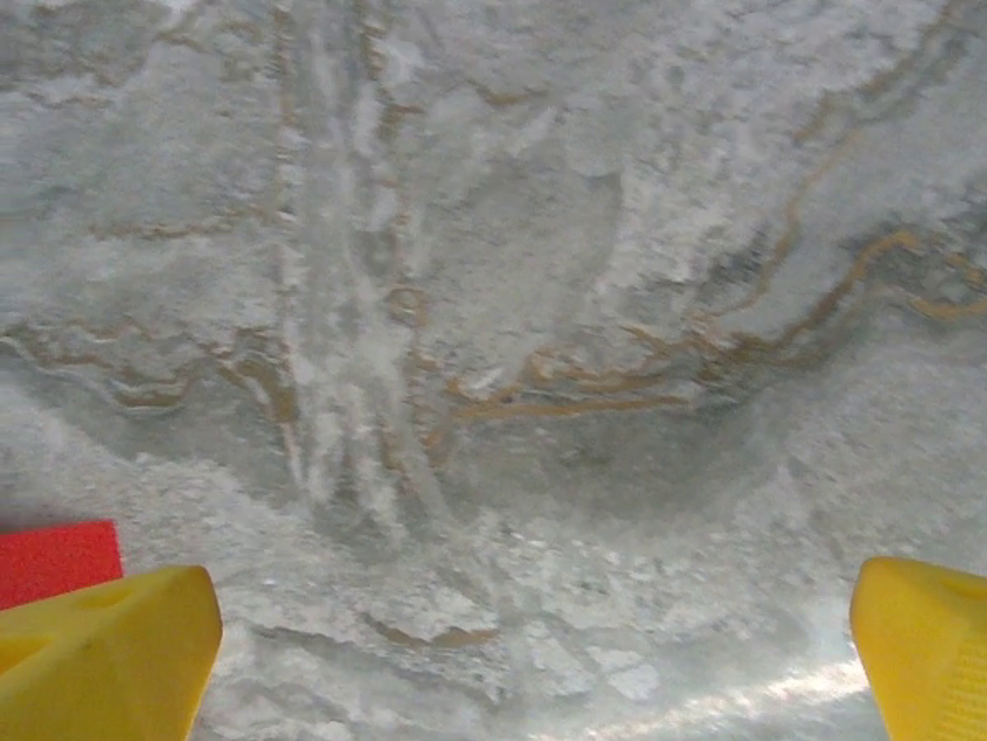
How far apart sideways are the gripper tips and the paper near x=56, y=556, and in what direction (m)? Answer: left by 0.155 m
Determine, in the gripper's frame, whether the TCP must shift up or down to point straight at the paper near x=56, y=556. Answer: down
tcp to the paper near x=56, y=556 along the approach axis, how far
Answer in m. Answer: 0.091 m
